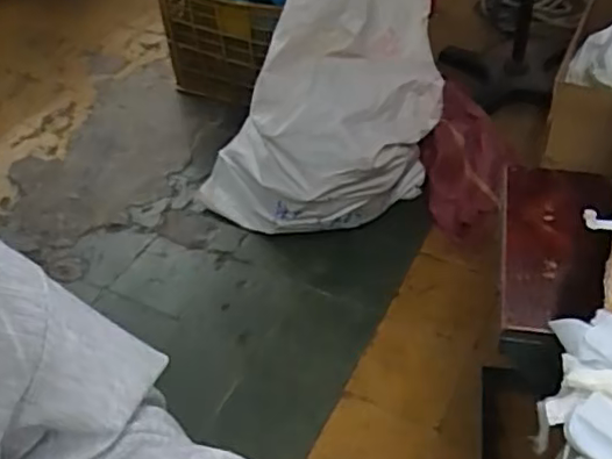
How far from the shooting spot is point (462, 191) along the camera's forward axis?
1701mm

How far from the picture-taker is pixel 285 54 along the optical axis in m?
1.57

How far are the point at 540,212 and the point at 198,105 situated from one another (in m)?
1.44

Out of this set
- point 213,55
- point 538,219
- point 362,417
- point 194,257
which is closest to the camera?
point 538,219

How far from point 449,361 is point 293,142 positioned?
589 millimetres

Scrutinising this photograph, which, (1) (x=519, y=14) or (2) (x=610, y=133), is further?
(1) (x=519, y=14)

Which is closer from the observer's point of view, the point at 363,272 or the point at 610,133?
the point at 610,133

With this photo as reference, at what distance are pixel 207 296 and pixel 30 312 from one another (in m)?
1.37

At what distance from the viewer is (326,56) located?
1561 mm

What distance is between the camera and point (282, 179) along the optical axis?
1.60 meters

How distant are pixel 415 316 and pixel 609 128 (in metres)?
0.58

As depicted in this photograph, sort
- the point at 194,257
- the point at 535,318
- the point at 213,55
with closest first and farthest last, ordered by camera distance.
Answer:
the point at 535,318 → the point at 194,257 → the point at 213,55

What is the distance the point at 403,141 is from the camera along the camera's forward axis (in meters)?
1.50

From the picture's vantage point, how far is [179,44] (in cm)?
207.5

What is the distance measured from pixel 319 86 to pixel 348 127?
0.17 meters

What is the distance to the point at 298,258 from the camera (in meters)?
1.66

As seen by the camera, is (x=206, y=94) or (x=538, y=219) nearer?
(x=538, y=219)

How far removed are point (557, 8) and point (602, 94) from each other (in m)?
1.35

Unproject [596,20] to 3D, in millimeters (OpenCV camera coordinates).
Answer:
(715, -515, 1593)

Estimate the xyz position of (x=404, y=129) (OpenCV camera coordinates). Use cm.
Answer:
(21.6, -22.0, 146.9)

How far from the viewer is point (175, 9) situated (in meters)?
1.98

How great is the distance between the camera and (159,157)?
2.03 metres

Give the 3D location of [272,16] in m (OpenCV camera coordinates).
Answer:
(-0.088, -0.567, 1.781)
